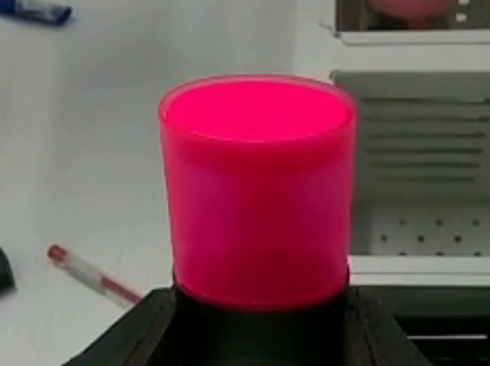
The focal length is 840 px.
Between the blue pen and the pink cap at pixel (256, 145), the one closer to the camera is the pink cap.
The pink cap at pixel (256, 145) measures 2.7 cm across.
